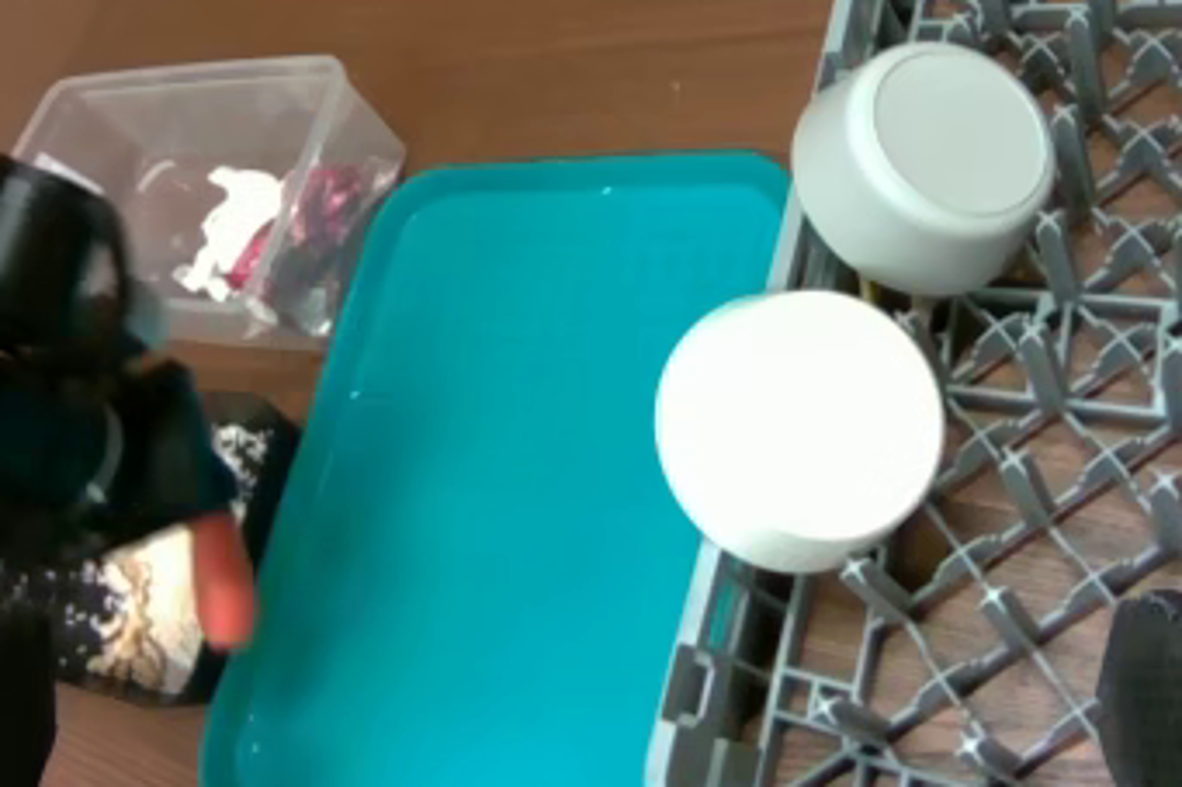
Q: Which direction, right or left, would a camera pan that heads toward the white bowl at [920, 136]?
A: Right.
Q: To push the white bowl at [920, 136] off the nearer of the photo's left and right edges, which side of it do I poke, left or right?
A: Left.
